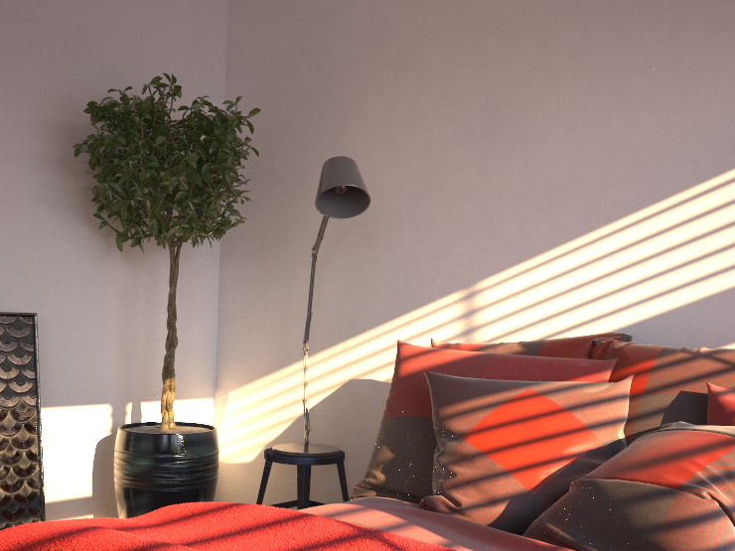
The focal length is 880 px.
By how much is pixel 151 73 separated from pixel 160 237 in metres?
0.94

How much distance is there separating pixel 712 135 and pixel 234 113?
6.19ft

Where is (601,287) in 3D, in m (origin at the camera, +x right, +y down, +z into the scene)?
(0.83, 0.04, 3.10)

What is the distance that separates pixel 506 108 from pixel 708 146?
803 mm

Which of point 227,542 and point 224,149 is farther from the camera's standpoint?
point 224,149

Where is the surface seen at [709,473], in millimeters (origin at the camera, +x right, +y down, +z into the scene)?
(730, 421, 1843)

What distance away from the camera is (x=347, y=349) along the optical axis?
3852 mm

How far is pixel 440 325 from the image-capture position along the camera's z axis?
3.54 m

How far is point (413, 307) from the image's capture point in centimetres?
363

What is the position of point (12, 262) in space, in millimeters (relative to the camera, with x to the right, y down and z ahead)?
(-1444, -50, 3604)

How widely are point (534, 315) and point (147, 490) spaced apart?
1.70 m

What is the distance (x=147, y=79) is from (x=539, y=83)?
184 cm

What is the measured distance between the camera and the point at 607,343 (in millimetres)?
2846

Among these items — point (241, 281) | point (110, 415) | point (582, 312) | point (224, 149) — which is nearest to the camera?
point (582, 312)

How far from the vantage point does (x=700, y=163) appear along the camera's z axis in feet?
9.56

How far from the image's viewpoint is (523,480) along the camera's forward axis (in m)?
2.26

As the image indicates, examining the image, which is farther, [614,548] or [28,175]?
[28,175]

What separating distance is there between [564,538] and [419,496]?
25.5 inches

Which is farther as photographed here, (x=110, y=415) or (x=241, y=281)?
(x=241, y=281)

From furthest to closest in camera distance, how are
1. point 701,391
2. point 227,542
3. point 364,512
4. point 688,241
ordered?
point 688,241 > point 701,391 > point 364,512 > point 227,542

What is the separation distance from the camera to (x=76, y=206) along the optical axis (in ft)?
12.6

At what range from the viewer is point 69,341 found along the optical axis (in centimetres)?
379

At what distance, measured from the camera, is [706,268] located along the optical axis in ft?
9.42
